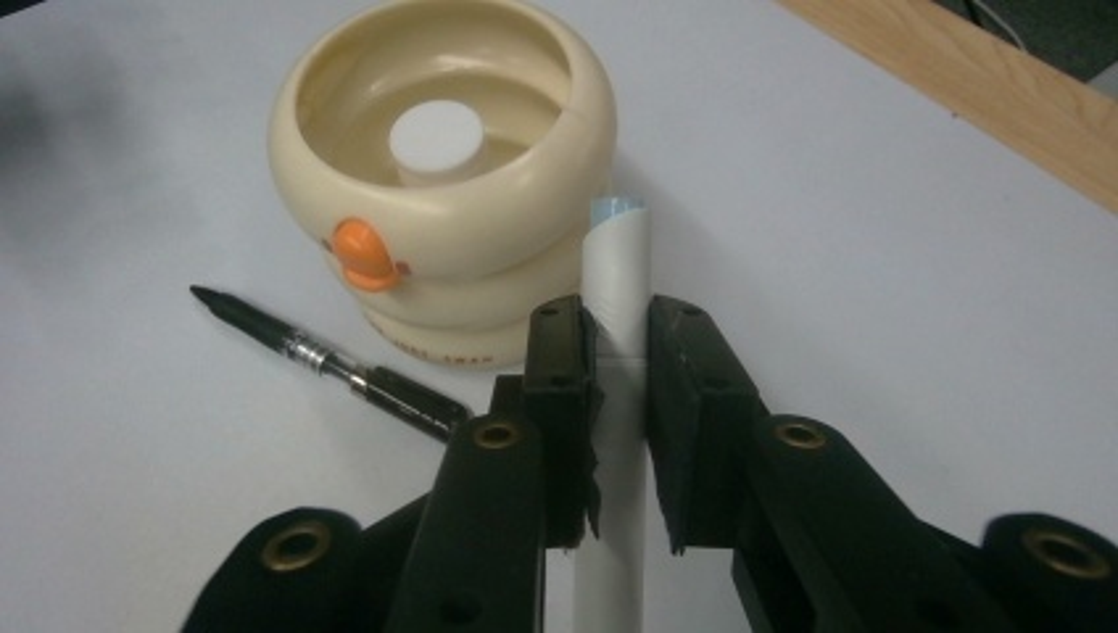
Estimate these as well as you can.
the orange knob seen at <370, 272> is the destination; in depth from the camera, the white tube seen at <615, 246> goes farther
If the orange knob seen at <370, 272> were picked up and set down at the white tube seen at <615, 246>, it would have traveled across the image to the right.
